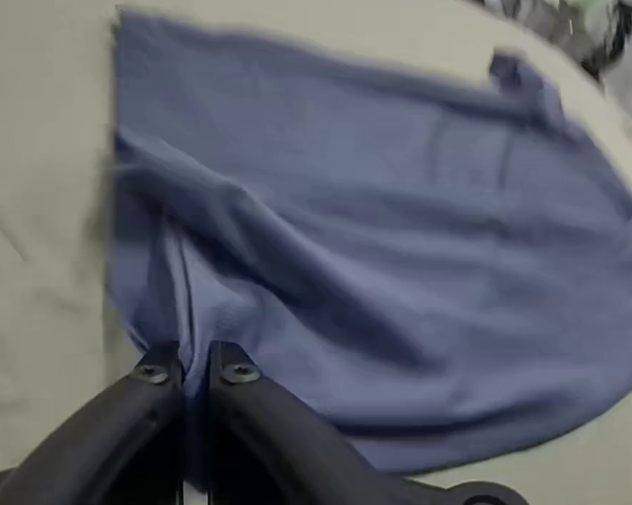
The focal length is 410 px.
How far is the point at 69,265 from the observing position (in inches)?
5.35

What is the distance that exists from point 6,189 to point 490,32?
984 millimetres

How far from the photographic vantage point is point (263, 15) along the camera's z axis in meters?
0.347

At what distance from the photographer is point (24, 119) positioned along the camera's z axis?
0.516 ft

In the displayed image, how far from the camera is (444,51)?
0.513 m

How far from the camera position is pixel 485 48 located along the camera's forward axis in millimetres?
656

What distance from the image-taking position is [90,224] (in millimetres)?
149

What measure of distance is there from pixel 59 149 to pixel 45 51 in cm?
9.7

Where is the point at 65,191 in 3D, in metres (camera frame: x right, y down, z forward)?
(-0.106, -0.024, 0.150)

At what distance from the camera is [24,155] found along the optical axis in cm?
14.7

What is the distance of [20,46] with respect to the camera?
18.3cm

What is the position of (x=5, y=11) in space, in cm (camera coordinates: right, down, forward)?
(-22.2, -17.5, 19.8)

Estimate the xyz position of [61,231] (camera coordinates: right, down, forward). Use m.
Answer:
(-0.101, -0.005, 0.141)

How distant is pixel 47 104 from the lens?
170 mm
